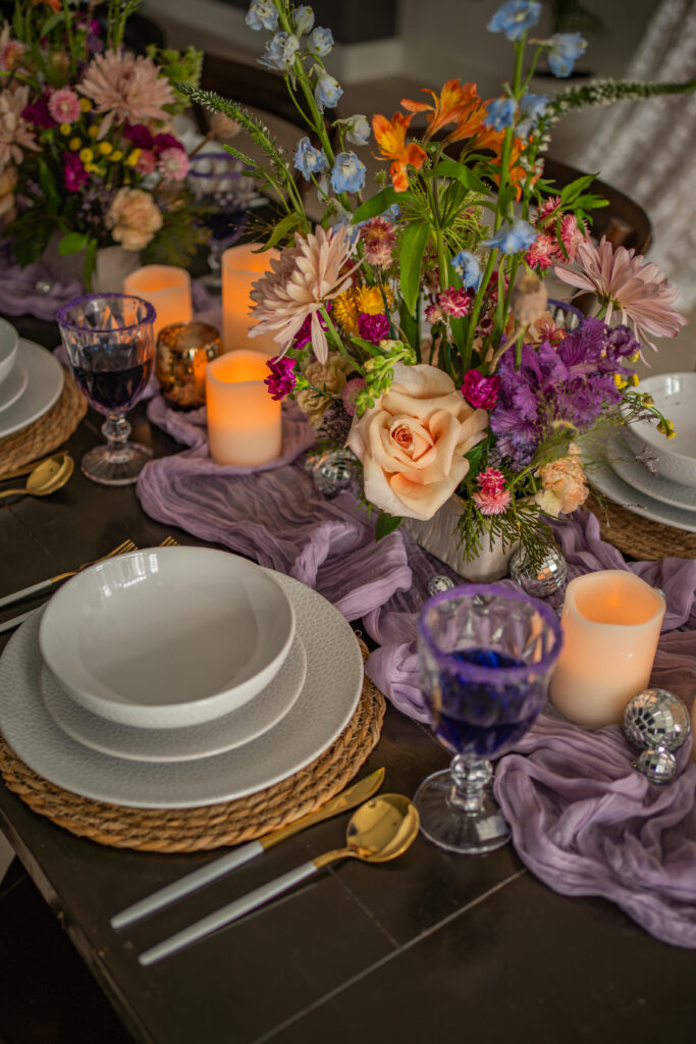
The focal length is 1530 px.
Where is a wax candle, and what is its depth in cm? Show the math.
Location: (606, 644)
Endpoints: (583, 724), (625, 571)
Span in the image = √((625 − 583)² + (724 − 571)²) = 159 px
True span ≈ 10.7 cm
Depth = focal length × true span ÷ span in the image = 1530 × 10.7 ÷ 159 = 103.0 cm
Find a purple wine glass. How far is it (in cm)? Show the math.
Location: (480, 700)
Endpoints: (454, 851), (496, 585)
Span in the image = √((496 − 454)² + (851 − 585)²) = 269 px
True span ≈ 16.6 cm
Depth = focal length × true span ÷ span in the image = 1530 × 16.6 ÷ 269 = 94.4 cm
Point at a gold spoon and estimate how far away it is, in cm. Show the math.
Location: (361, 841)
Endpoints: (140, 960), (416, 811)
Span in the image = √((416 − 140)² + (960 − 811)²) = 314 px
True span ≈ 19.5 cm
Depth = focal length × true span ÷ span in the image = 1530 × 19.5 ÷ 314 = 95.0 cm
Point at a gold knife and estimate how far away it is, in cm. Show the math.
Location: (249, 852)
Endpoints: (113, 925), (382, 779)
Span in the image = √((382 − 113)² + (925 − 779)²) = 306 px
True span ≈ 18.5 cm
Depth = focal length × true span ÷ span in the image = 1530 × 18.5 ÷ 306 = 92.5 cm
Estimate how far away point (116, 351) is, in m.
1.27
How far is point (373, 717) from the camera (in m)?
1.04
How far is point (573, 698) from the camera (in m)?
1.04
